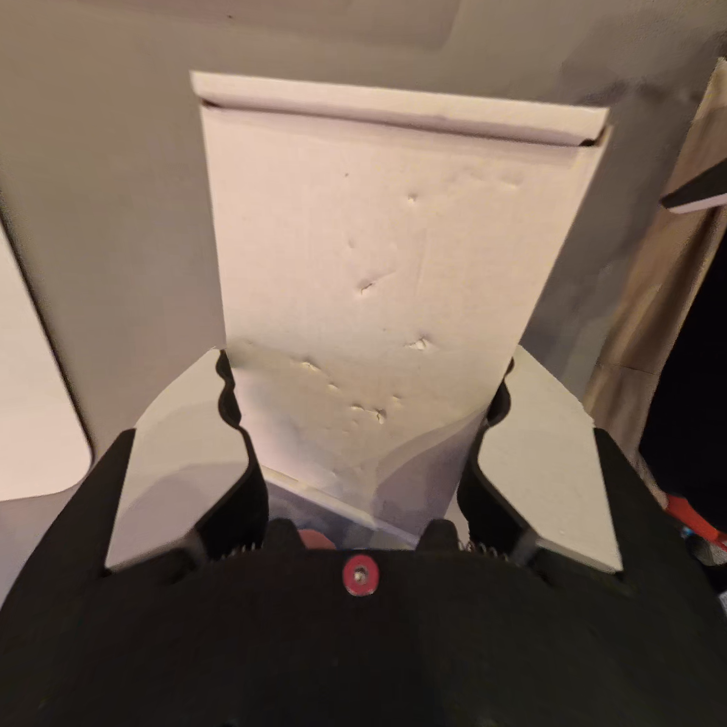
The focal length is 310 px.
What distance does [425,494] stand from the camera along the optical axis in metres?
0.127

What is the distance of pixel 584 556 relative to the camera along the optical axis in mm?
55

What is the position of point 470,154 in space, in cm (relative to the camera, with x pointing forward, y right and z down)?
(6.8, 2.4, -4.6)

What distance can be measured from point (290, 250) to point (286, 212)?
1.0 centimetres

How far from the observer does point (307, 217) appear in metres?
0.087

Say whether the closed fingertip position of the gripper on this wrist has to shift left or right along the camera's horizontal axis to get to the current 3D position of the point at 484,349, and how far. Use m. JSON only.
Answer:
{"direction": "right", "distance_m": 0.035}

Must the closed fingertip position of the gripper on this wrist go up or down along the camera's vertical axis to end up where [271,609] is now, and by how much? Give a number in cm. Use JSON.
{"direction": "down", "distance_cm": 4.7}

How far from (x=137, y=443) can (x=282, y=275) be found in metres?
0.062

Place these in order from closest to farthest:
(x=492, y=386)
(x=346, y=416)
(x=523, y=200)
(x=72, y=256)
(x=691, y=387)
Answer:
(x=523, y=200) < (x=492, y=386) < (x=346, y=416) < (x=72, y=256) < (x=691, y=387)

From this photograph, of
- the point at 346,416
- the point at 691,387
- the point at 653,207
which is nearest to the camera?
the point at 346,416

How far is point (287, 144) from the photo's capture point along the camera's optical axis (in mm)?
80

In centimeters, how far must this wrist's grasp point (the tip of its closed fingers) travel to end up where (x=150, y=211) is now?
11.9

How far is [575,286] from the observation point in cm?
22.0

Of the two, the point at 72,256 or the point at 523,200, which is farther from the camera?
the point at 72,256

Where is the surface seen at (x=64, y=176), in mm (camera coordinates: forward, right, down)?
(132, -130, -81)

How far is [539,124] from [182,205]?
0.152 meters

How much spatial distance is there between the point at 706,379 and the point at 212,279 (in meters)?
0.361

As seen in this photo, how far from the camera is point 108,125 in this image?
13.0 cm

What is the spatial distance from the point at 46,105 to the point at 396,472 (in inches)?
8.07

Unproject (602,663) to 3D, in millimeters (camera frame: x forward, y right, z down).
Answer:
(40, 32, 40)

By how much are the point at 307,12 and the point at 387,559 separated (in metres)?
0.201

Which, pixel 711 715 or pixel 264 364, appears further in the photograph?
pixel 264 364

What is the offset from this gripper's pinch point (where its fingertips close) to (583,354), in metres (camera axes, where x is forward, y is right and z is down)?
(0.106, 0.179, 0.004)

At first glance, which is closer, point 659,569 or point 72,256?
point 659,569

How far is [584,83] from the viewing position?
167mm

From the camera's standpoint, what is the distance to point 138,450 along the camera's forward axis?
0.075 m

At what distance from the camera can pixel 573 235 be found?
203 mm
